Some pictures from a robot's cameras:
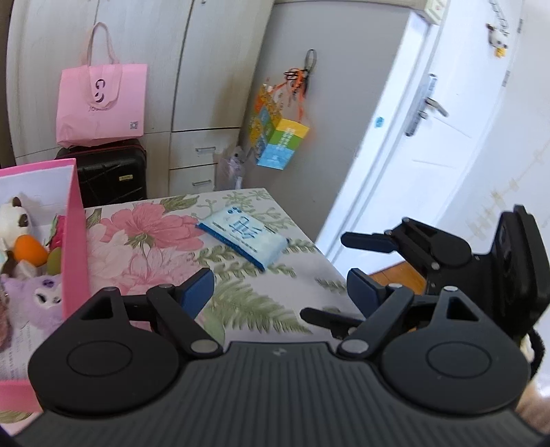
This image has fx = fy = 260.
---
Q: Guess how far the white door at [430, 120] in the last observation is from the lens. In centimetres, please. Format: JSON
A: {"result_cm": 71.2}
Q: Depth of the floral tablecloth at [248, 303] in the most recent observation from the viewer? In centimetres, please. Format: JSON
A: {"result_cm": 30.7}
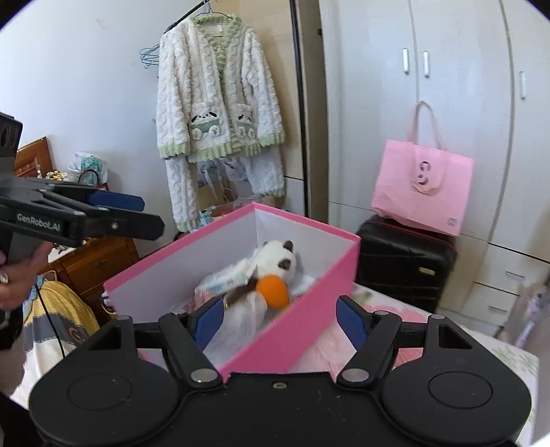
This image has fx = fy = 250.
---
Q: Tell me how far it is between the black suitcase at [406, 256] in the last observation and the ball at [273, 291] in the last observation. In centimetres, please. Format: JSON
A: {"result_cm": 56.8}
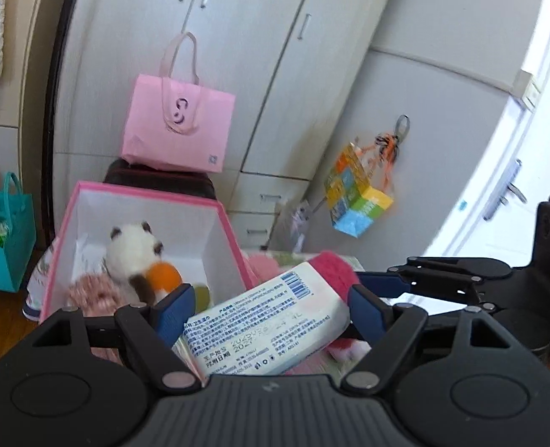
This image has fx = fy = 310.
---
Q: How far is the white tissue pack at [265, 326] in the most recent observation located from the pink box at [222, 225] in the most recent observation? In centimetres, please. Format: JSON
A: {"result_cm": 29.1}
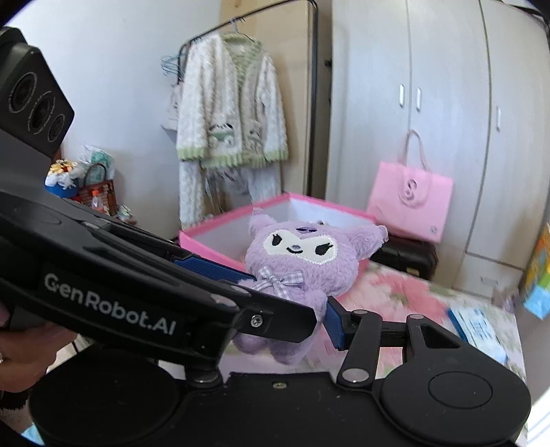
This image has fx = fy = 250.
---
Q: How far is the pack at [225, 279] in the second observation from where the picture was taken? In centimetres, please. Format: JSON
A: {"result_cm": 34.4}
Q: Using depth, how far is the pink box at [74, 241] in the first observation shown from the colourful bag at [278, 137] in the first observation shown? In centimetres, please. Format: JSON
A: {"result_cm": 67.1}
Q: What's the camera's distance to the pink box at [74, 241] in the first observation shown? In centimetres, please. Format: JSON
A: {"result_cm": 20.8}
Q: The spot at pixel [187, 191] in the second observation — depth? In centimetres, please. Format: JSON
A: {"result_cm": 100.6}
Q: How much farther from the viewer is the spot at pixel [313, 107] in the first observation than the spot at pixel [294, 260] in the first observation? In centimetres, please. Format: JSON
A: {"result_cm": 39.0}
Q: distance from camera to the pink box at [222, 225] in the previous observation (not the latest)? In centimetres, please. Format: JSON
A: {"result_cm": 41.0}
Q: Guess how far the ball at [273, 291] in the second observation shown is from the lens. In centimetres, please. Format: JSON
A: {"result_cm": 33.4}
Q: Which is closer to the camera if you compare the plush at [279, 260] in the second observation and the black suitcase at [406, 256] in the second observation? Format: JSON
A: {"result": "plush"}
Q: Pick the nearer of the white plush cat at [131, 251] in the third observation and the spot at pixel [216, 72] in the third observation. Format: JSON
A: {"result": "white plush cat at [131, 251] in the third observation"}
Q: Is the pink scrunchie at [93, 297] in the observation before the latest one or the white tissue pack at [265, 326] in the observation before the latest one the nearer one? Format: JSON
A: {"result": "white tissue pack"}
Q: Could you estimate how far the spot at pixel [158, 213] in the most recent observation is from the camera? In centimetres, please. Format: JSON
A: {"result_cm": 154.5}
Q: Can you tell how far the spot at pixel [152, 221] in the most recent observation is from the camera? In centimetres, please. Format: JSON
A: {"result_cm": 152.6}
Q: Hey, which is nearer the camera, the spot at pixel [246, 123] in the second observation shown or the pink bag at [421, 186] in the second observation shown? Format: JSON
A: {"result": "pink bag at [421, 186] in the second observation shown"}
